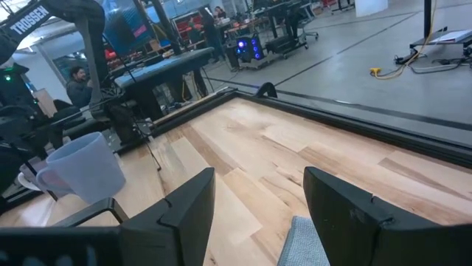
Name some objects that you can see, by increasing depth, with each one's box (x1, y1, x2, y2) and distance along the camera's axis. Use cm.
- gray cloth: [277, 216, 330, 266]; 24.3 cm
- white mug: [36, 132, 125, 204]; 37.7 cm
- computer monitor: [101, 0, 153, 55]; 102.9 cm
- black computer tower: [235, 35, 265, 63]; 492.1 cm
- office chair: [297, 5, 319, 41]; 544.6 cm

